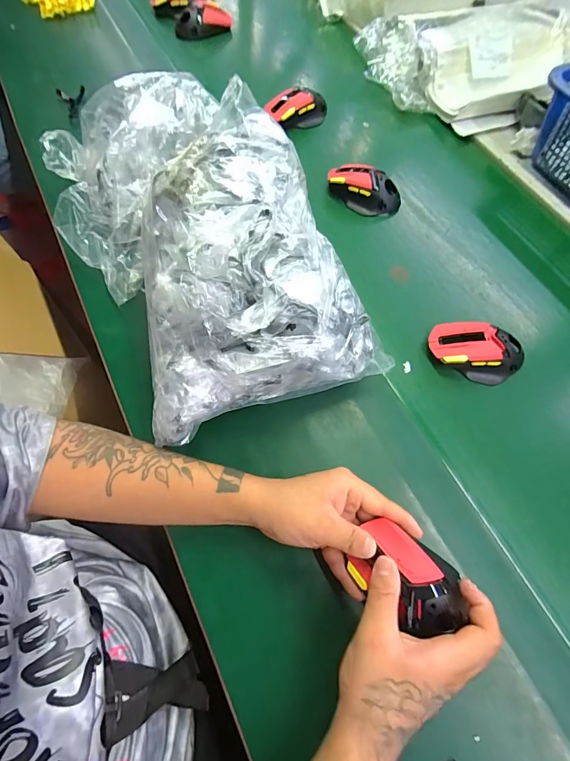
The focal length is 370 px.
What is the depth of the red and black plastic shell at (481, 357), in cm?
46.5
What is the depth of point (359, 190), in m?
0.554
